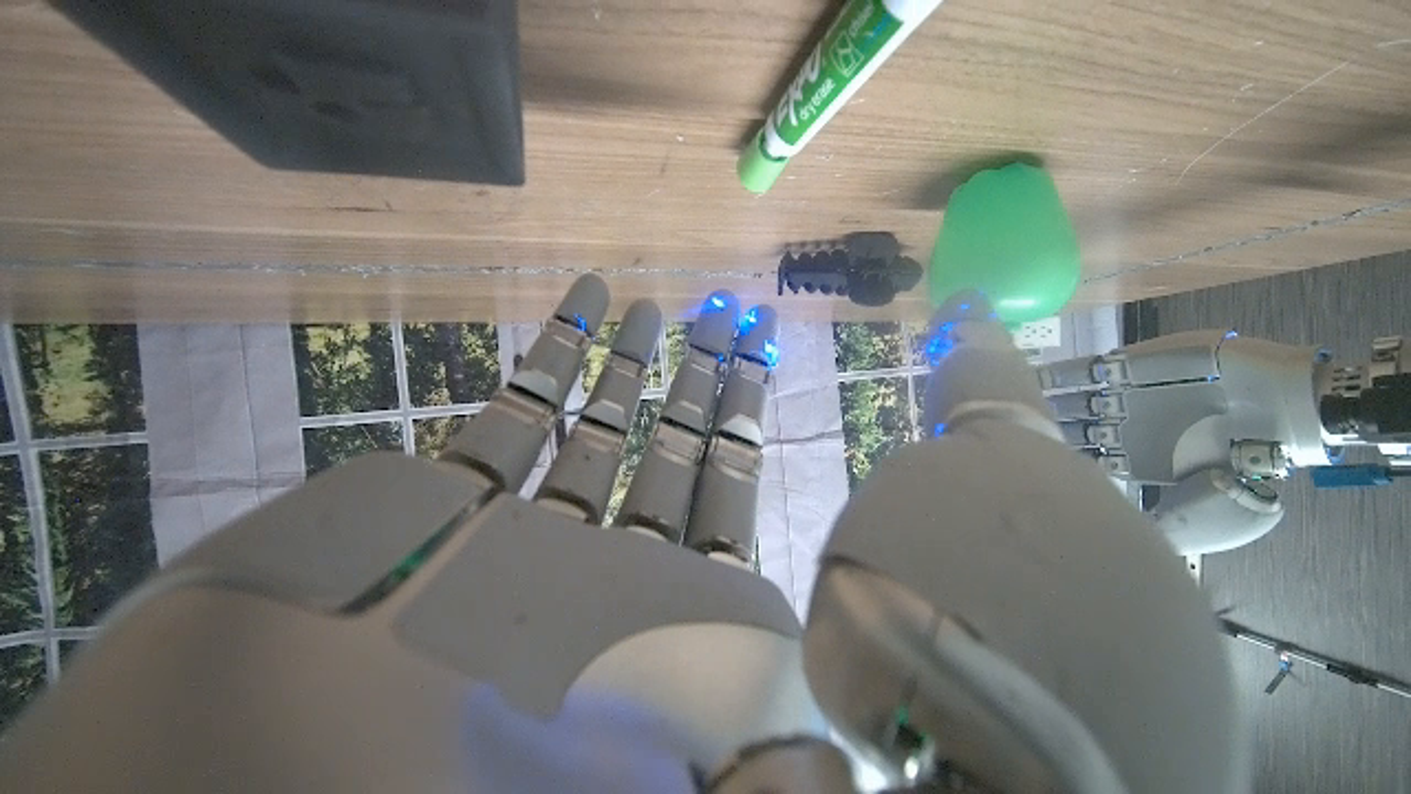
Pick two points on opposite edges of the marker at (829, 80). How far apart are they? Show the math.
Real span ≈ 1.7 cm
Edge pixels: (805, 58), (847, 97)
Span in pixels = √((847 − 805)² + (97 − 58)²) = 57 px
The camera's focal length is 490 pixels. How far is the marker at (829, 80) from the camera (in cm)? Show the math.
Distance = focal length × real span / span in pixels = 490 × 1.7 / 57 = 14.6 cm
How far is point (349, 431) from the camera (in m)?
0.593
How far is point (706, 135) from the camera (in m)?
0.204
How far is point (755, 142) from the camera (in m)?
0.193
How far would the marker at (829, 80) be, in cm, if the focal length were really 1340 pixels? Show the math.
Distance = focal length × real span / span in pixels = 1340 × 1.7 / 57 = 40.0 cm
